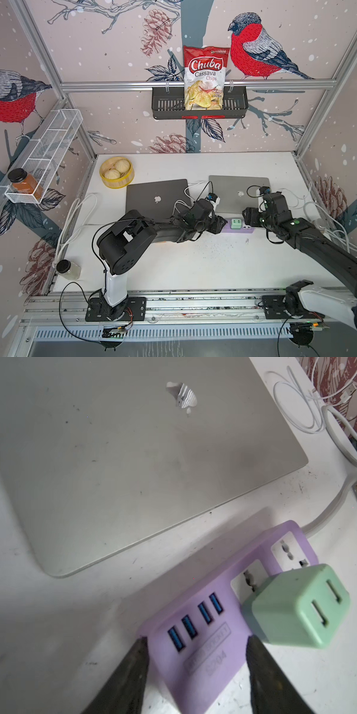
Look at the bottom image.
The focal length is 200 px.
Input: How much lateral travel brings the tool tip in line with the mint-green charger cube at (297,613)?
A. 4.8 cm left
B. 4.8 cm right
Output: B. 4.8 cm right
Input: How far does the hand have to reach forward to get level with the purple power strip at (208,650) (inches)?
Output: 0.4 in
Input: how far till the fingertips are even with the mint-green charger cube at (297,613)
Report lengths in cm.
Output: 0.6 cm
